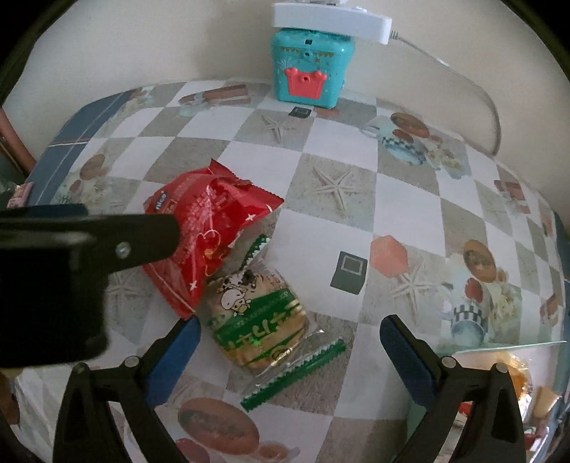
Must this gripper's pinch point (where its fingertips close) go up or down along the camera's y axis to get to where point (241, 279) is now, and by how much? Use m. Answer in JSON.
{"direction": "up", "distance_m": 0.022}

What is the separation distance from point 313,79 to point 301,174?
10.9 centimetres

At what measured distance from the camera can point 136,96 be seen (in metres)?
0.221

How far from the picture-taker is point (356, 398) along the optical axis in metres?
0.105

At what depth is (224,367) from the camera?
0.111m

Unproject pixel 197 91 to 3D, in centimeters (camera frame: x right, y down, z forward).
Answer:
(-12.0, -21.1, 21.5)

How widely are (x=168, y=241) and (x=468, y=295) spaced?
0.201 meters

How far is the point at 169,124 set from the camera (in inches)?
7.43

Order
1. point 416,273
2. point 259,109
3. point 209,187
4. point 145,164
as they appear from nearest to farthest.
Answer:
point 209,187
point 416,273
point 145,164
point 259,109

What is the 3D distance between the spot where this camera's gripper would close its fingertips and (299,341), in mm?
26

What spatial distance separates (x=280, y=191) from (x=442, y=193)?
0.489 ft

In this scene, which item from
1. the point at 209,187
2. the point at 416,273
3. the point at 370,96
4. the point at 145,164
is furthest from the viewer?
the point at 370,96

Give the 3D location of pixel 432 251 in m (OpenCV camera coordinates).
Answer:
(0.109, 0.000, 0.141)

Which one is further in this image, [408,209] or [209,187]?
[408,209]

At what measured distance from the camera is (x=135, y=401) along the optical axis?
4.3 centimetres

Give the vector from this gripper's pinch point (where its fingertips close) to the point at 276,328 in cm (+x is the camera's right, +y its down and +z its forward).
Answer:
(-0.7, 0.1, -2.7)

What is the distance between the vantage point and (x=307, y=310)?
12.5 centimetres

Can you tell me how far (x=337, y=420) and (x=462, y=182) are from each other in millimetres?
245

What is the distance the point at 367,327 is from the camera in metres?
0.121

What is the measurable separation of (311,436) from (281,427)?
0.019 metres

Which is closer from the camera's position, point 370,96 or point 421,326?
point 421,326

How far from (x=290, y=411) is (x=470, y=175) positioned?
0.286 meters

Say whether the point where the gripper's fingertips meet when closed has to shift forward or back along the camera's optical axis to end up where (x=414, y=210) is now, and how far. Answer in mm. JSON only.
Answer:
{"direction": "forward", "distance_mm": 25}

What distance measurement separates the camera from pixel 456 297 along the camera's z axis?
0.128 m

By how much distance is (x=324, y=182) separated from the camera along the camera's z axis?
15.9 cm

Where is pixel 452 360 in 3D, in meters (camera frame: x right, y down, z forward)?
(0.065, 0.044, 0.061)

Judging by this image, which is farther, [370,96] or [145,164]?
[370,96]
